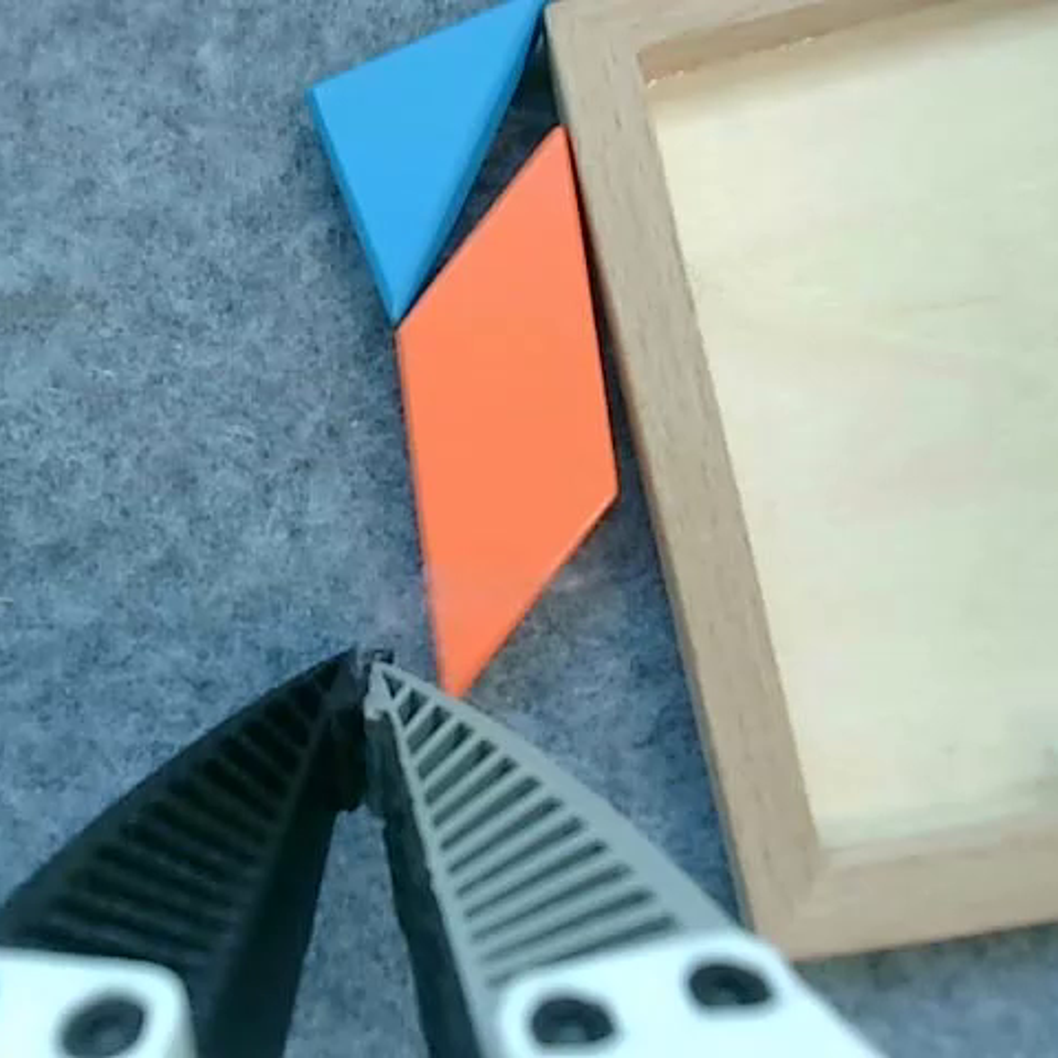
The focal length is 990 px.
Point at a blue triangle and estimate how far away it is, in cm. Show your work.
Location: (426, 131)
Opposite edges: (311, 88), (478, 167)
Apparent size = √((478 − 311)² + (167 − 88)²) = 185 px
Real size ≈ 2.4 cm
Depth = focal length × real size / apparent size = 990 × 2.4 / 185 = 12.8 cm
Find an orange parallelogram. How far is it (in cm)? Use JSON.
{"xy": [505, 422], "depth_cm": 12.3}
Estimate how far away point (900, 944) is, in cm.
11.5
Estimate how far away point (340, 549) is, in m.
0.133
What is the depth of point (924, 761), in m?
0.122
